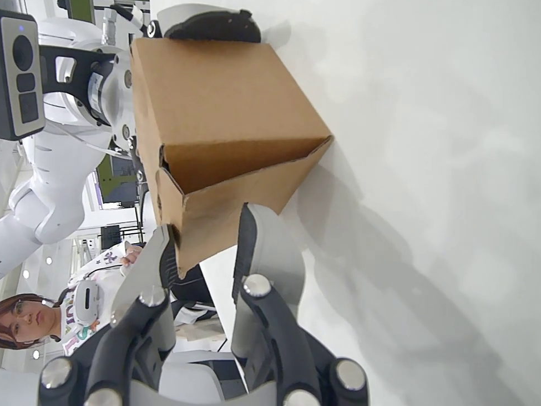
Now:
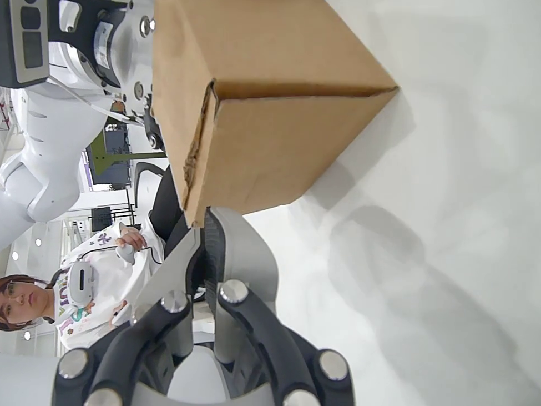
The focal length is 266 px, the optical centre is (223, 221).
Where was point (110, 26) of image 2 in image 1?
[100, 77]
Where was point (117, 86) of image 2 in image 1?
[110, 126]
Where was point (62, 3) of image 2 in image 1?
[58, 59]
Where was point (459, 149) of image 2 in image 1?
[382, 192]
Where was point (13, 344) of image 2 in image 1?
[21, 362]
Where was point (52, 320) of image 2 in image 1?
[58, 339]
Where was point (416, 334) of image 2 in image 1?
[365, 355]
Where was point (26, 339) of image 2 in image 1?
[35, 358]
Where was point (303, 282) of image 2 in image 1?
hidden
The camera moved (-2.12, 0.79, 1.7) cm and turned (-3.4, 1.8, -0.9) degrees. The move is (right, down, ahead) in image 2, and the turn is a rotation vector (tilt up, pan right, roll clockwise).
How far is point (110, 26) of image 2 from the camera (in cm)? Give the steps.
In image 1: (100, 77)
Lens distortion: too large to triangulate
Depth: about 17.8 cm
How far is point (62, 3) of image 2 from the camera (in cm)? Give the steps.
In image 1: (58, 59)
Lens distortion: too large to triangulate
Depth: about 16.8 cm
